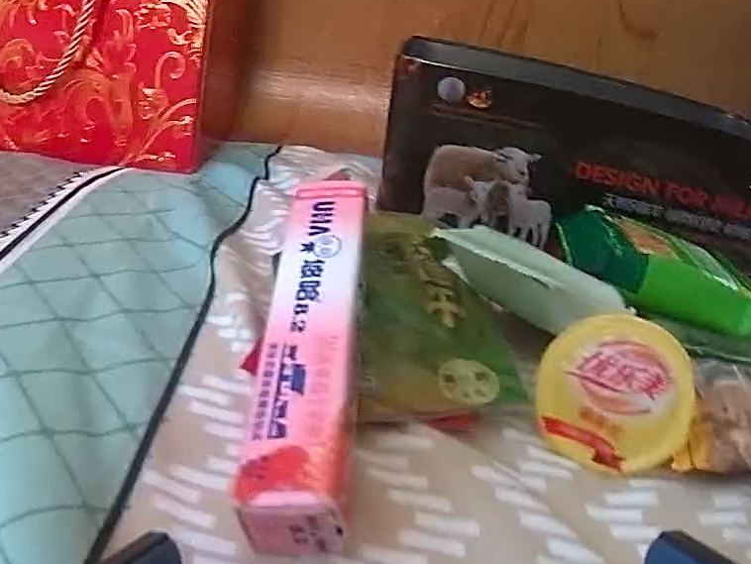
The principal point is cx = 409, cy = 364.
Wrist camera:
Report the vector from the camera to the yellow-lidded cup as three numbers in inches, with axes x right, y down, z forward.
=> (2.1, 0.2, 8.1)
